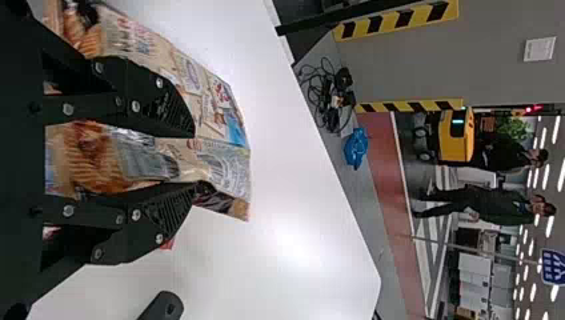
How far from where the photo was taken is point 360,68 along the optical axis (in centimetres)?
217.7

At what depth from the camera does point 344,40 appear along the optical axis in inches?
82.72

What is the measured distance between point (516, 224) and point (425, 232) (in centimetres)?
156.7

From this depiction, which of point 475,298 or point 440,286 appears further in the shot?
point 475,298

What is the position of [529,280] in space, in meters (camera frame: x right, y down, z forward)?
(6.340, 3.189, 7.509)

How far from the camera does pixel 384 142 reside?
125.15 inches

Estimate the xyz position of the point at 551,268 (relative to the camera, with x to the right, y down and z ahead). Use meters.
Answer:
(2.989, 1.246, 3.260)

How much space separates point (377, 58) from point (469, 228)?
27.964ft

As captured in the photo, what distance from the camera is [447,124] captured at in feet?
12.95

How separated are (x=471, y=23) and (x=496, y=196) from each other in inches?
129.22

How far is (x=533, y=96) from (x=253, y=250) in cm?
205.8

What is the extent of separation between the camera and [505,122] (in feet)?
21.84

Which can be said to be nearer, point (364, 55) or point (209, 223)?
point (209, 223)

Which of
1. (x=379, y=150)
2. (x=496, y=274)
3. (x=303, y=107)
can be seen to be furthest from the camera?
(x=496, y=274)

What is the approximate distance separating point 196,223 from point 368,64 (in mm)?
2037

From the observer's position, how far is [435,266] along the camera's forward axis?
247.26 inches

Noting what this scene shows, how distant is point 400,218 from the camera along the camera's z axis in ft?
12.92

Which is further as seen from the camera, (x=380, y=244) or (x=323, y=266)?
(x=380, y=244)

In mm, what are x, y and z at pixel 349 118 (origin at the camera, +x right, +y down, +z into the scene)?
(487, -316, 2247)

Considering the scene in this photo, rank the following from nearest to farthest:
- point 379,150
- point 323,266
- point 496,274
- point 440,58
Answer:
point 323,266 → point 440,58 → point 379,150 → point 496,274

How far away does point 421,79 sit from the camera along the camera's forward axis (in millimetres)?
2001

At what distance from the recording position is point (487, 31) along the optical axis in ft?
5.42

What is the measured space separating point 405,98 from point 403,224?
8.239 feet
